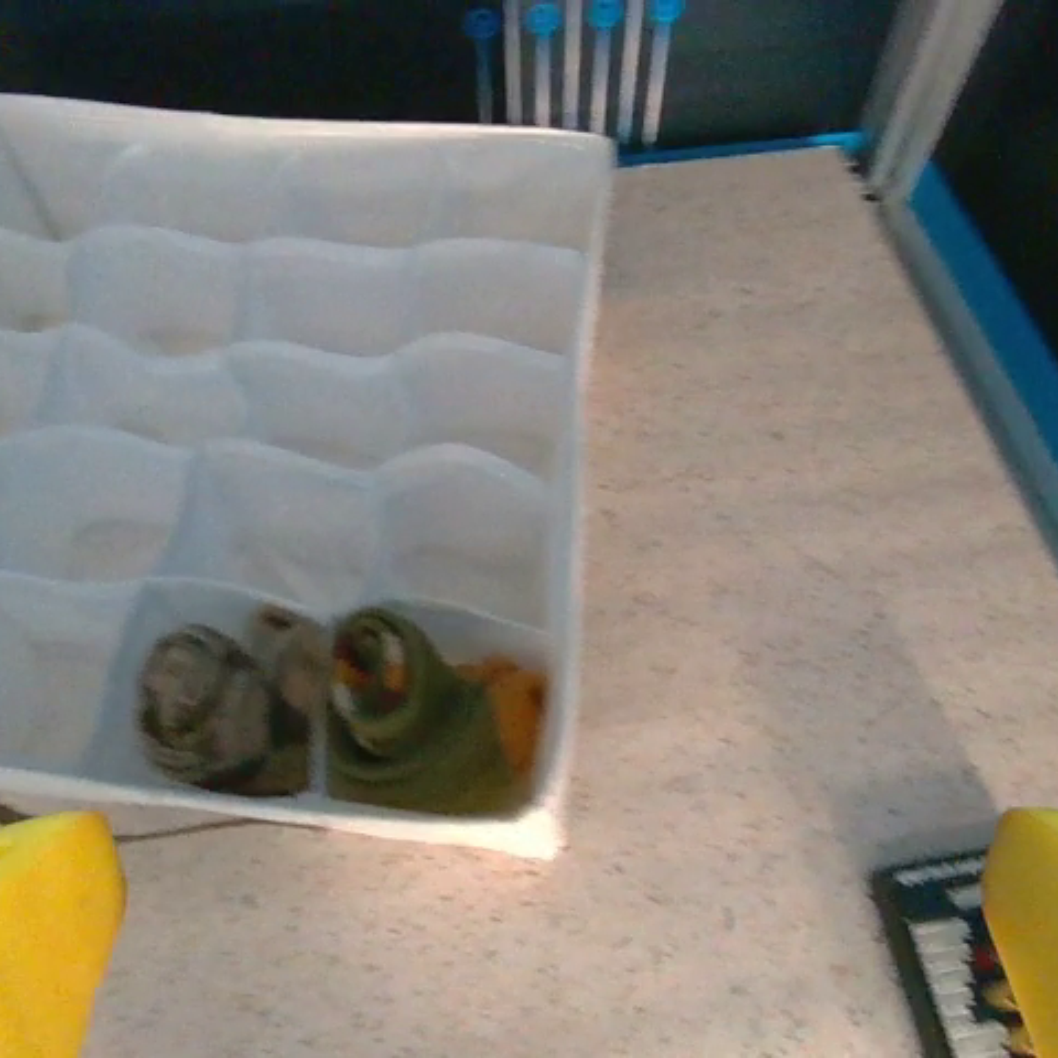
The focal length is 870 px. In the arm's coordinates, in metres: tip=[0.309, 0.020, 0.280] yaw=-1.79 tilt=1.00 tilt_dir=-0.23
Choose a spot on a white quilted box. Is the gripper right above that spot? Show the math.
White quilted box: pixel (170, 369)
Spot straight below the gripper: (536, 997)
Offset right in the picture ≈ -0.152 m
Offset up in the picture ≈ 0.225 m
Picture right, in the arm's axes = (cos(yaw), sin(yaw)) = (cos(-1.79), sin(-1.79)) = (-0.217, -0.976)
Picture up, in the arm's axes = (-sin(yaw), cos(yaw)) = (0.976, -0.217)
Move = offset right * picture right + offset up * picture up = -0.152 * (-0.217, -0.976) + 0.225 * (0.976, -0.217) = (0.253, 0.100) m
Target = tip + move = (0.309, 0.020) + (0.253, 0.100) = (0.562, 0.120) m
Distance to move = sqrt(0.253^2 + 0.100^2) = 0.272 m
Lined up (within 0.02 m)? 0.272 >= 0.02, so no
